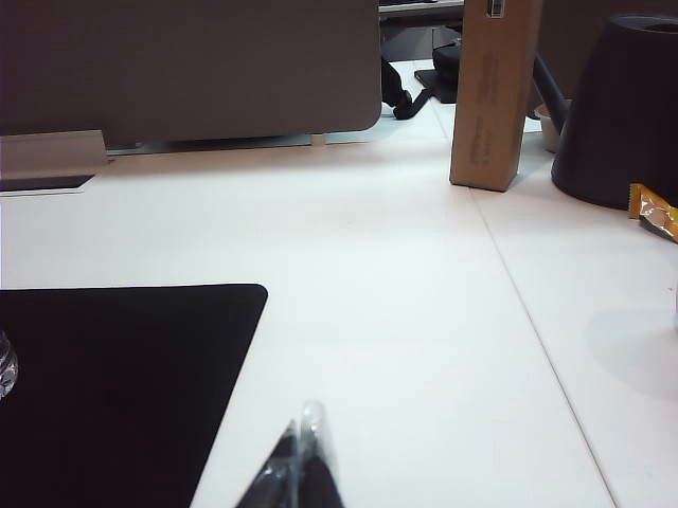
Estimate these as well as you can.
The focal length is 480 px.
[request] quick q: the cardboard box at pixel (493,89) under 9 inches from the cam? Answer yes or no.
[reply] no
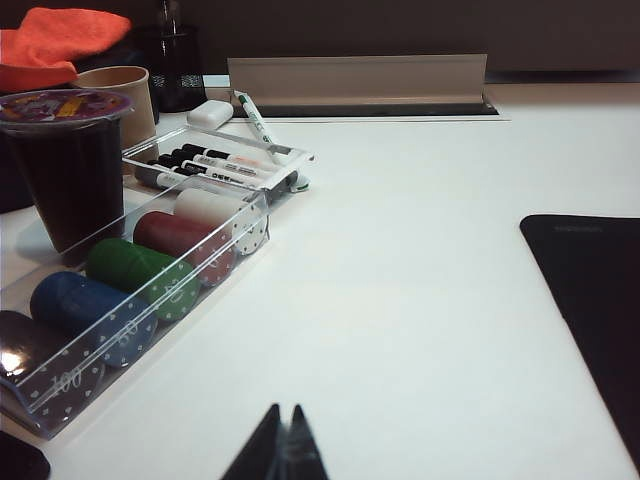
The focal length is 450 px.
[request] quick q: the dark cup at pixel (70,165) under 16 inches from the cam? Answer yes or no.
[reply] yes
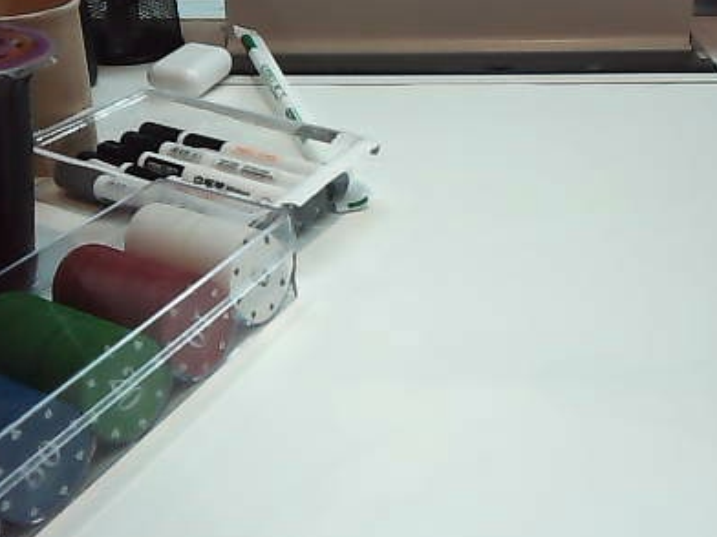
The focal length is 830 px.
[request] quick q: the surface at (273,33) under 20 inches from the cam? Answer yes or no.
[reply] no
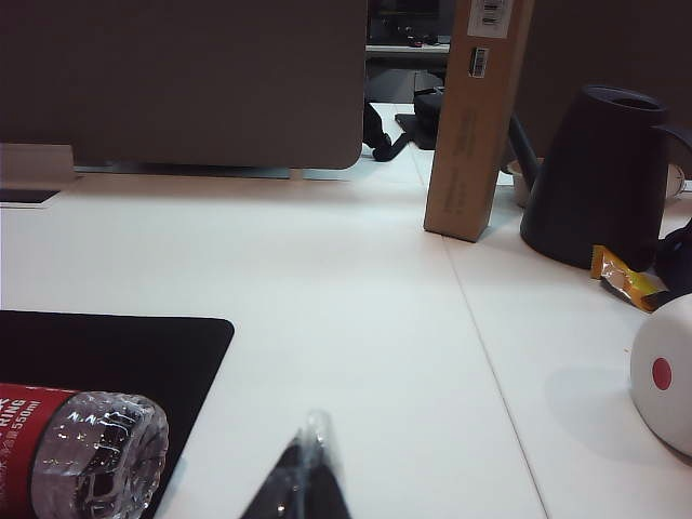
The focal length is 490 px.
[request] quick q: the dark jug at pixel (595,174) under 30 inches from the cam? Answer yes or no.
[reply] yes
